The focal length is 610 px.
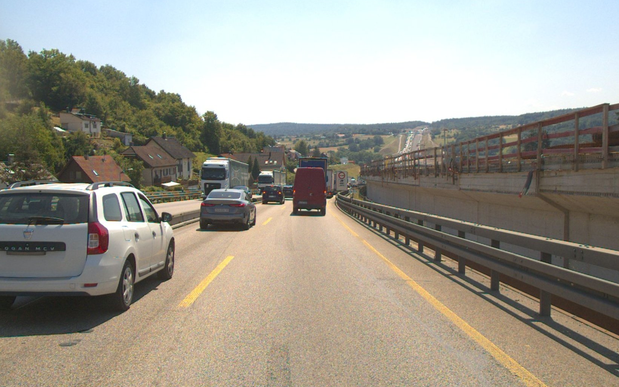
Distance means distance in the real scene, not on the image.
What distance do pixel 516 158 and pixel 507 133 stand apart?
1053 mm

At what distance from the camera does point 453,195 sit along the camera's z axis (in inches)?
1391

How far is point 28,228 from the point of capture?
615 centimetres

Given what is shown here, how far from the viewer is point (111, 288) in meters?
6.77

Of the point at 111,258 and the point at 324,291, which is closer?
the point at 111,258

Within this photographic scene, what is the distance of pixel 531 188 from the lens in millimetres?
22138

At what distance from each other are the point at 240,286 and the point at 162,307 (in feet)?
6.36

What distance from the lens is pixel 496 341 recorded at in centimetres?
639

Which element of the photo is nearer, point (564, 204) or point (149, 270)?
point (149, 270)

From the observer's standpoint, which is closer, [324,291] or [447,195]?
[324,291]

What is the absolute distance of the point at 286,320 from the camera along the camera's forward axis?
7.13 metres

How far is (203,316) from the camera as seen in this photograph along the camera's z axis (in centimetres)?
735

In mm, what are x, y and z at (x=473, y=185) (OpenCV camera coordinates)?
(7774, -354, 29046)

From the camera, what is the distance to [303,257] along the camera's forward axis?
13693 mm

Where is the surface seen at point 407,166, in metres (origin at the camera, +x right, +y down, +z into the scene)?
(7.29, -1.88, 45.52)

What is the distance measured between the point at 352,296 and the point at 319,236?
1101 cm

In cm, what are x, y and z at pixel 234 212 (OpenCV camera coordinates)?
(-261, 65, 2115)

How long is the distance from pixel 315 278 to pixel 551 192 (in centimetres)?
1291

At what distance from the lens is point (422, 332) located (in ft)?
22.0

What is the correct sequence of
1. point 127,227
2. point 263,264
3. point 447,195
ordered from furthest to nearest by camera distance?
1. point 447,195
2. point 263,264
3. point 127,227

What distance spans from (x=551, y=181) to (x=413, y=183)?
2322 centimetres

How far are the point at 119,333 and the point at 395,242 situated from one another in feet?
42.4

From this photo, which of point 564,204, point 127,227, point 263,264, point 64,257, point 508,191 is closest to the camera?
point 64,257
